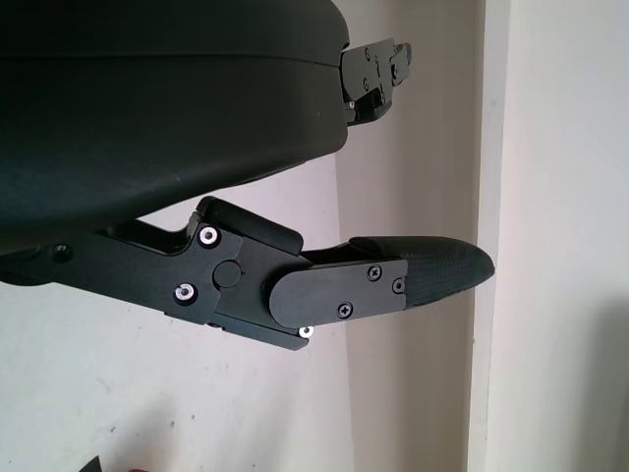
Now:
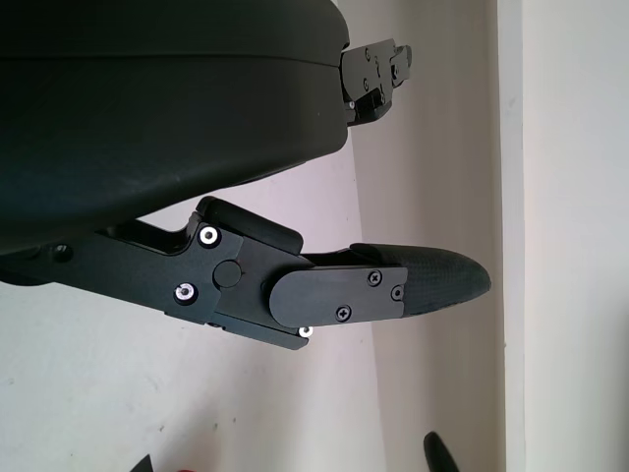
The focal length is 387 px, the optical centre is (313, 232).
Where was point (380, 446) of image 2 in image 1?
[347, 439]
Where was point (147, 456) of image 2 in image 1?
[96, 458]
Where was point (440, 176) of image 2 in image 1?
[421, 179]
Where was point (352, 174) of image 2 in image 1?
[334, 171]
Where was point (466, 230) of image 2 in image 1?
[443, 234]
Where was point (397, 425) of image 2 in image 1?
[365, 419]
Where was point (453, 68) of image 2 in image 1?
[441, 71]
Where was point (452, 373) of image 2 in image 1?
[421, 372]
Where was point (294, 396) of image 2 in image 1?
[258, 393]
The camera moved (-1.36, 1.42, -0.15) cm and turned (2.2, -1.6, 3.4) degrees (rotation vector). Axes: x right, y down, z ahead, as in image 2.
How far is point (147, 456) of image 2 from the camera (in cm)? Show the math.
In image 1: (96, 458)
Lens distortion: small
Corrected for the turn = (96, 458) rotated by (-2.2, 1.6, -3.4) degrees = (119, 487)
Disparity in y = 487 - 456 = 31 px
Pixels from centre = 487 - 232 = 255 px
Depth = (focal length * move down - pixels from centre * move ahead) / disparity = (387 * 1.42 - 255 * (-0.15)) / 31 = (549.54 - (-38.25)) / 31 = 587.79 / 31 = 19.0 cm
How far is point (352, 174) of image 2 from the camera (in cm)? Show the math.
In image 1: (334, 171)
Lens distortion: small
Corrected for the turn = (334, 171) rotated by (-2.2, 1.6, -3.4) degrees = (342, 185)
Disparity in y = 185 - 174 = 11 px
Pixels from centre = 185 - 232 = -47 px
Depth = (focal length * move down - pixels from centre * move ahead) / disparity = (387 * 1.42 - (-47) * (-0.15)) / 11 = (549.54 - 7.05) / 11 = 542.49 / 11 = 49.3 cm
